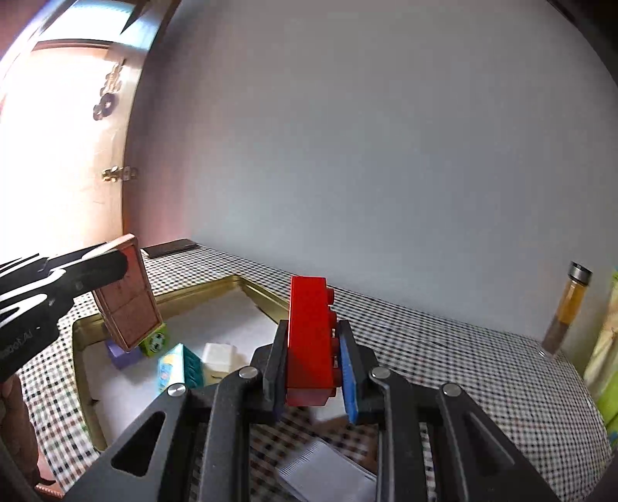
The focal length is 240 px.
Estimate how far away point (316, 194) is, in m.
0.50
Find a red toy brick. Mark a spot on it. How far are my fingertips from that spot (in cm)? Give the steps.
Where the fingertips would meet: pixel (313, 331), depth ≈ 12.9 cm
Red toy brick: pixel (309, 336), depth ≈ 10.1 cm
Ahead = object depth - fingertip depth = 10.1 - 12.9 = -2.8 cm
Right of the fingertips ≈ -0.2 cm
Down from the fingertips ≈ -0.6 cm
Straight-line distance = √(ahead² + right² + down²) = √((-2.8)² + (-0.2)² + (-0.6)²) = 2.9 cm
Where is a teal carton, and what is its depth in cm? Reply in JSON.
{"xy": [177, 366], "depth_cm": 17.9}
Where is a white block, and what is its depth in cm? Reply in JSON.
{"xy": [218, 355], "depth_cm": 23.2}
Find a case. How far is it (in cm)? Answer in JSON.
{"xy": [129, 301], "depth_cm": 12.3}
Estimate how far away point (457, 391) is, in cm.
6.0
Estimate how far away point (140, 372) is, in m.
0.20
